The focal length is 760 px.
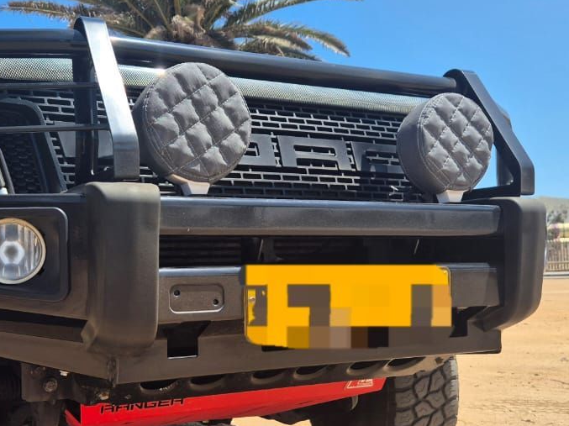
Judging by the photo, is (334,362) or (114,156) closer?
(114,156)

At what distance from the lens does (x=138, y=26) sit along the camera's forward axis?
16294mm

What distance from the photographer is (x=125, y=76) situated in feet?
7.52

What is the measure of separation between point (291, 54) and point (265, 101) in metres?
14.7

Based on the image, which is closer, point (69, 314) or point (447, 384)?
point (69, 314)

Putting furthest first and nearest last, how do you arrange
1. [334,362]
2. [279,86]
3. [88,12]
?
[88,12]
[279,86]
[334,362]

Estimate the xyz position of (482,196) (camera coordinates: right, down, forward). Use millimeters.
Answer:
(646, -53, 2606)

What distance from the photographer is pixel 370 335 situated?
2.14m

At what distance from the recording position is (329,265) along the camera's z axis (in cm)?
202

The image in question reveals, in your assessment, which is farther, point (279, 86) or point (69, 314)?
point (279, 86)

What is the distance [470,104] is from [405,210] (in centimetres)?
53

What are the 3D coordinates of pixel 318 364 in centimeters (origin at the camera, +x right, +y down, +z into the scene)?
(9, 41, 208)

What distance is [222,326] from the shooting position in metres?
1.95

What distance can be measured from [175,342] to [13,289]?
1.42 ft

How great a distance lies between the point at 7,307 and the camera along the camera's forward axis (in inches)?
67.3

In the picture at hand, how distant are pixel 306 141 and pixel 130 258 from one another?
1048 millimetres

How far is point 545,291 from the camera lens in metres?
18.8

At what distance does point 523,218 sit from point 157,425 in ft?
4.34

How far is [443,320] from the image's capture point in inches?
84.6

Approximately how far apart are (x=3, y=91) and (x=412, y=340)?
1.35 m

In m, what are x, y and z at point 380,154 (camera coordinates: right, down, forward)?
(0.33, -0.20, 2.73)

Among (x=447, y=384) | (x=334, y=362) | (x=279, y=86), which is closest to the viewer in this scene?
(x=334, y=362)

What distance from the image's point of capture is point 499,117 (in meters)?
2.65
